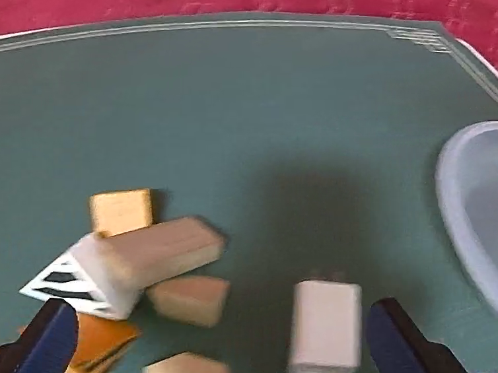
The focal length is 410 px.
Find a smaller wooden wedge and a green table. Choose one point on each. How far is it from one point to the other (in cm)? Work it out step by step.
Smaller wooden wedge: pixel (191, 298), depth ≈ 18.9 cm
Green table: pixel (222, 95), depth ≈ 34.8 cm
Gap across the image ≈ 13.4 cm
Depth gap = 34.8 - 18.9 = 15.9 cm
Distance = √(gap across the image² + depth gap²) = √(13.4² + 15.9²) = 20.8 cm
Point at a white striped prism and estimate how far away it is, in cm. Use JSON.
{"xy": [76, 285], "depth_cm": 18.3}
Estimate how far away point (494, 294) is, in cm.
17.1
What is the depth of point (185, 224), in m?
0.225
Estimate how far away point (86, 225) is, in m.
0.243
